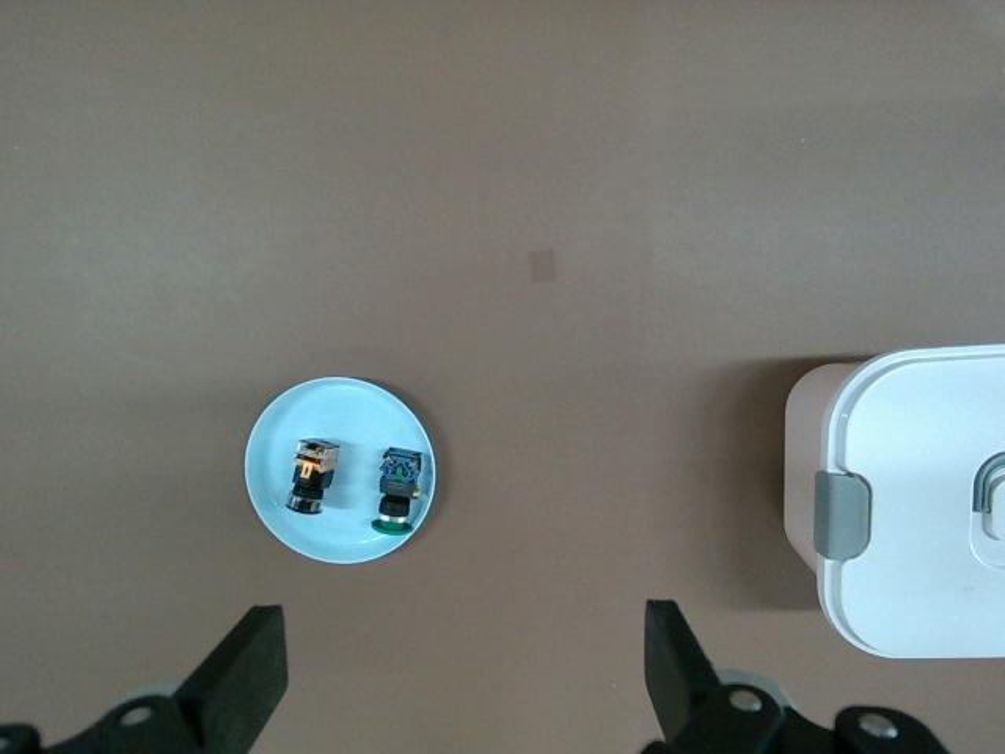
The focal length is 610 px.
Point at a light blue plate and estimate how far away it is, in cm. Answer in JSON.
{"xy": [350, 412], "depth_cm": 59.5}
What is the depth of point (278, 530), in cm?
60.0
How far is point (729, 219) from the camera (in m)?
0.563
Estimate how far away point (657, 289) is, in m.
0.573
